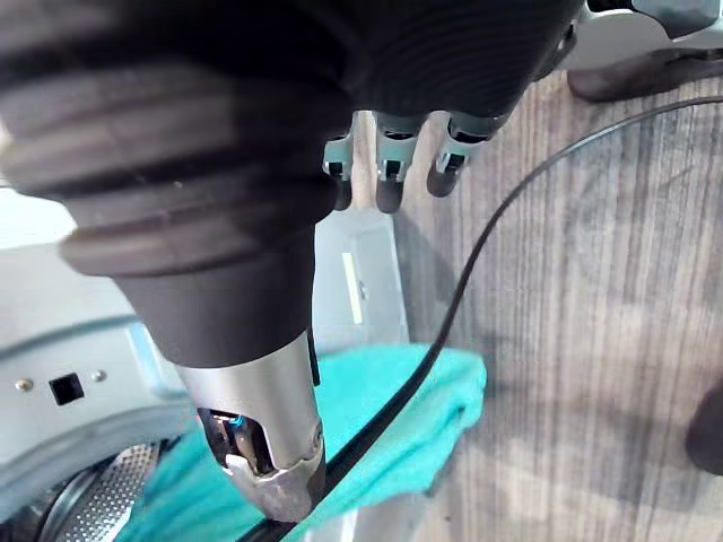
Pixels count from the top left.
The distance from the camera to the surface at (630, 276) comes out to 385 millimeters.
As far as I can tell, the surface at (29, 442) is 207 millimeters from the camera.
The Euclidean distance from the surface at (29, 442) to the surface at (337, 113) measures 277 millimeters.
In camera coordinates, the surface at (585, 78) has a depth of 359 millimeters.
